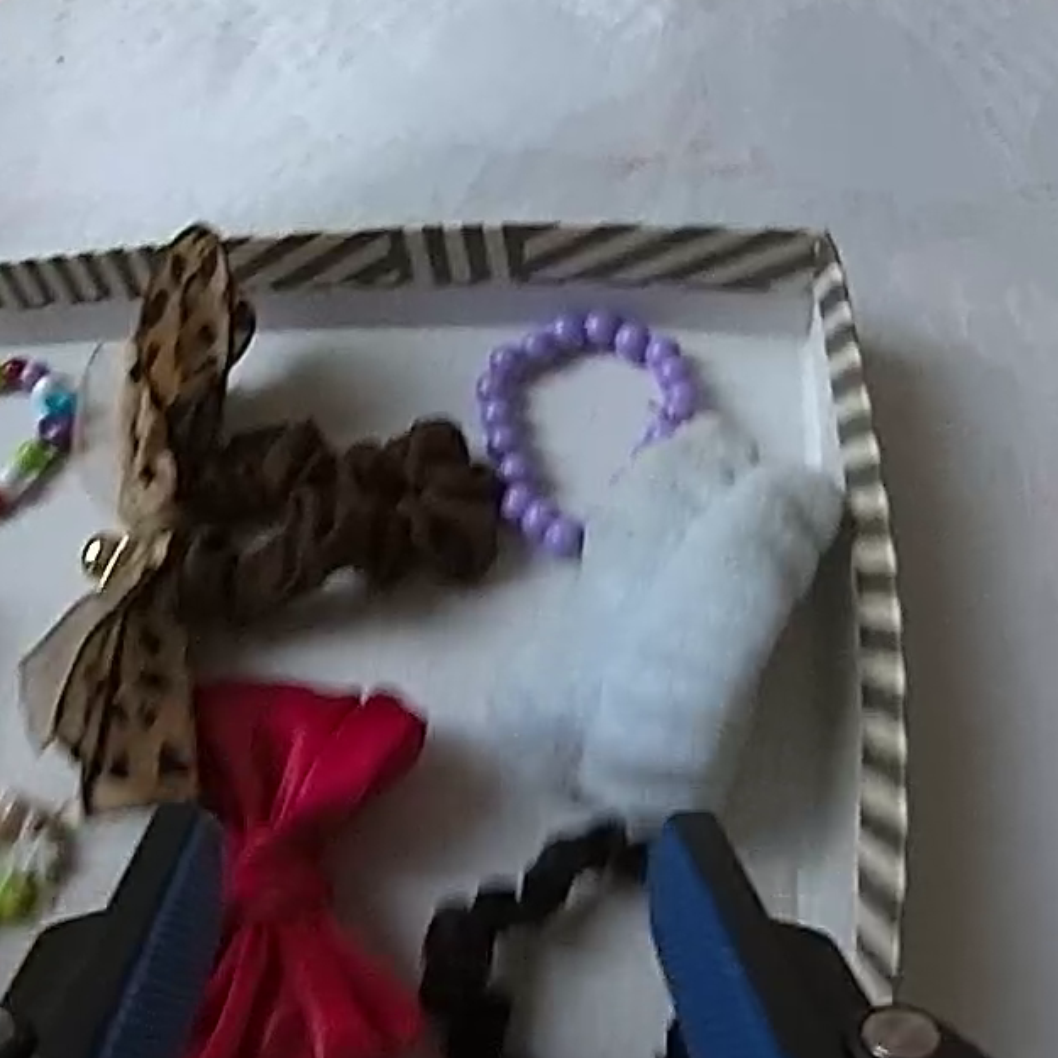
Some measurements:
Report the depth value at the striped tray.
28.4 cm.
What's the real length of the white fluffy scrunchie, longest dimension?
7.6 cm.
Which is the more distant of the leopard-print bow and the white fluffy scrunchie?
The leopard-print bow.
